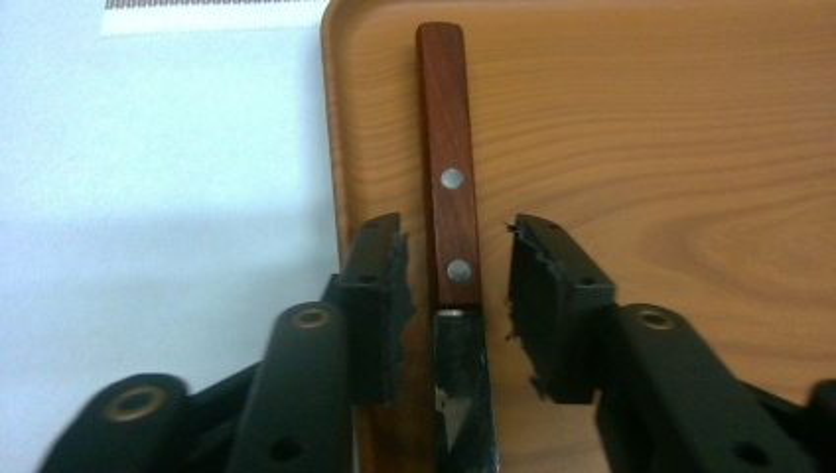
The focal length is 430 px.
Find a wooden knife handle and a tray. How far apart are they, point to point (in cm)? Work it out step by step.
Wooden knife handle: at (440, 36), depth ≈ 14.4 cm
Tray: at (653, 103), depth ≈ 15.4 cm
Gap across the image ≈ 8.0 cm
Depth gap = 15.4 - 14.4 = 1.0 cm
Straight-line distance = √(gap across the image² + depth gap²) = √(8.0² + 1.0²) = 8.1 cm
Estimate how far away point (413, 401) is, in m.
0.107
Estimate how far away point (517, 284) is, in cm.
9.6
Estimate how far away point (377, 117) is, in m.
0.141
